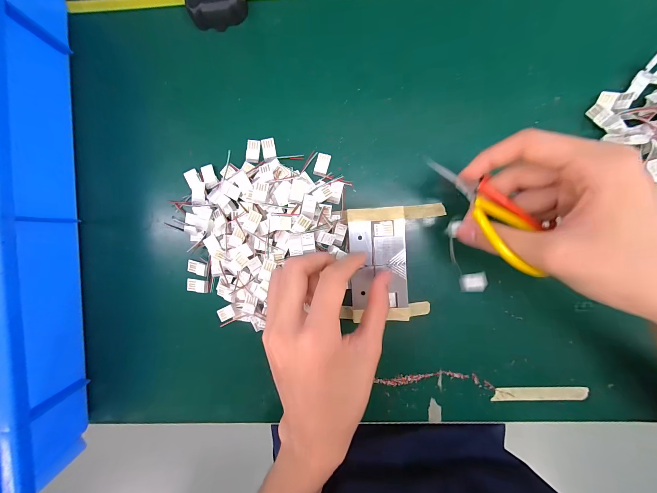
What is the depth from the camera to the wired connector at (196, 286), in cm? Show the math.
Edges: (186, 284), (208, 287)
True size across the line of sight ≈ 2.1 cm
Size in the image = sqrt((208 - 186)^2 + (287 - 284)^2) = 22 px
Focal length ≈ 280 px
Distance = focal length * true size / size in the image = 280 * 2.1 / 22 = 26.7 cm
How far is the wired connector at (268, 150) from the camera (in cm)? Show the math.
Edges: (266, 138), (270, 160)
True size across the line of sight ≈ 2.0 cm
Size in the image = sqrt((270 - 266)^2 + (160 - 138)^2) = 22 px
Distance = focal length * true size / size in the image = 280 * 2.0 / 22 = 25.5 cm
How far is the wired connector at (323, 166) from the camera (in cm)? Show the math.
Edges: (325, 153), (318, 175)
True size across the line of sight ≈ 2.1 cm
Size in the image = sqrt((325 - 318)^2 + (175 - 153)^2) = 23 px
Distance = focal length * true size / size in the image = 280 * 2.1 / 23 = 25.6 cm
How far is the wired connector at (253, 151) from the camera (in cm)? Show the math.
Edges: (253, 139), (251, 162)
True size across the line of sight ≈ 2.1 cm
Size in the image = sqrt((253 - 251)^2 + (162 - 139)^2) = 23 px
Distance = focal length * true size / size in the image = 280 * 2.1 / 23 = 25.6 cm
